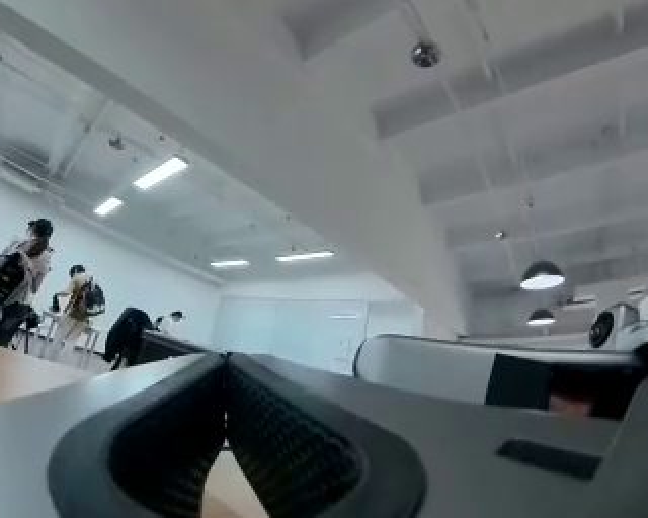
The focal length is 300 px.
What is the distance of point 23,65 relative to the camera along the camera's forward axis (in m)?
2.061

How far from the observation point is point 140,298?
5.789m

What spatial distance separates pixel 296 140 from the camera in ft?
7.971

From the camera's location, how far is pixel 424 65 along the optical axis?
187.1 cm

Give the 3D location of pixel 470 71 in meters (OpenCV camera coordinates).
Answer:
(1.587, -1.779, 2.774)

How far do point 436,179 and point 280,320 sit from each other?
12.783 ft

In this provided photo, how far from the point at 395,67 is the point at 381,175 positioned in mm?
1292

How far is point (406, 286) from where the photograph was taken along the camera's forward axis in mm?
4270

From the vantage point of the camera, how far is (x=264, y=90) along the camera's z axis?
83.59 inches

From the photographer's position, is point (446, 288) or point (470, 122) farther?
point (446, 288)

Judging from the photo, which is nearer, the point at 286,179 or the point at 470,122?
the point at 286,179

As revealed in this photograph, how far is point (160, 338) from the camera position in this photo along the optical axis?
1.271m

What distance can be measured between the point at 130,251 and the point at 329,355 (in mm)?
4648

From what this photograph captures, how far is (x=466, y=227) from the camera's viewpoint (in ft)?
19.423

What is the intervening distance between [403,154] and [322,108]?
1783 mm

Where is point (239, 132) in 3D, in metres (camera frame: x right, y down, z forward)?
(-0.544, -0.865, 1.913)

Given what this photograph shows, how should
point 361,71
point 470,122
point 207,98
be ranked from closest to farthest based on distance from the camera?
point 207,98
point 361,71
point 470,122

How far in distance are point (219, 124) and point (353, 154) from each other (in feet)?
5.783

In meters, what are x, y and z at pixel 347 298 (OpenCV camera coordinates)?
(0.466, 0.780, 6.287)

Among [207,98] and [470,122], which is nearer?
[207,98]

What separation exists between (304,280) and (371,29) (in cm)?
487.6

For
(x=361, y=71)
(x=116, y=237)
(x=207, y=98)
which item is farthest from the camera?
(x=116, y=237)

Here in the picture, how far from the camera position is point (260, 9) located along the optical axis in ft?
6.973
